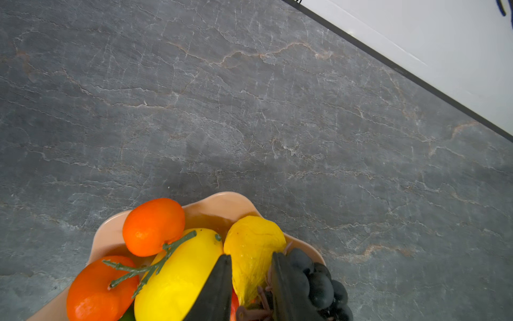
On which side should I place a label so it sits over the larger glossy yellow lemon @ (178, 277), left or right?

Left.

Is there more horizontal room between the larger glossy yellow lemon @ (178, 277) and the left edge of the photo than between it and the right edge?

No.

